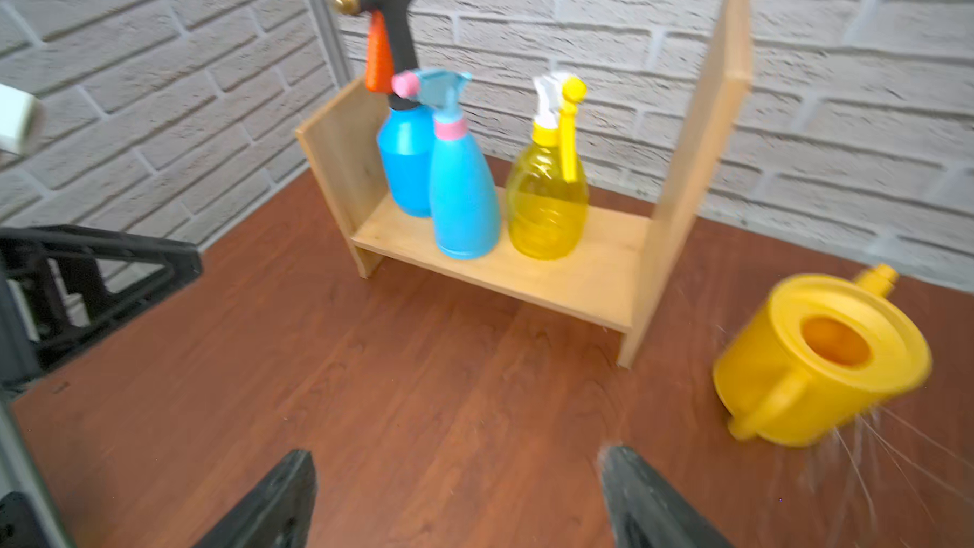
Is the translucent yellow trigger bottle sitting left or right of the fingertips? right
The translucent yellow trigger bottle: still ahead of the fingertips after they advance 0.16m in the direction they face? Yes
